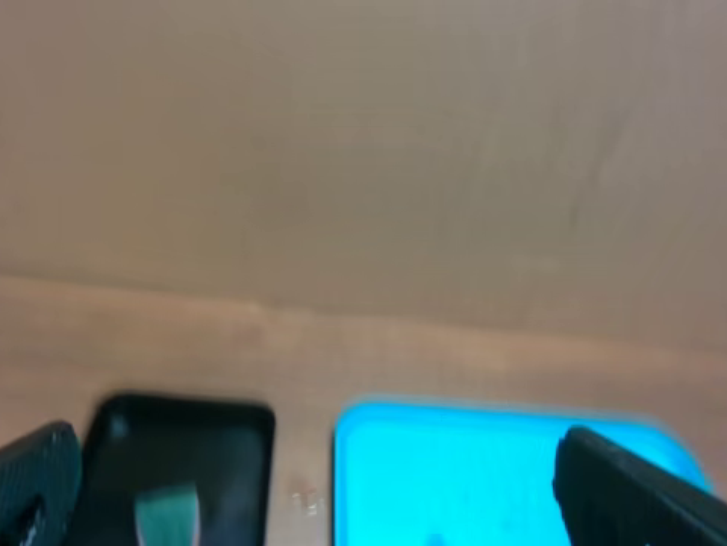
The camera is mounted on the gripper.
the black tray at pixel column 184, row 440 z distance from camera - 0.508 metres.
camera depth of the surface at column 200, row 28 - 0.481 metres.
the surface at column 330, row 446 → the black tray at pixel column 184, row 440 length - 0.159 metres.
direct distance the surface at column 698, row 291–the surface at column 234, row 81 - 0.674 metres.
3D dist the surface at column 579, row 119 to the surface at column 200, row 28 - 0.412 metres.
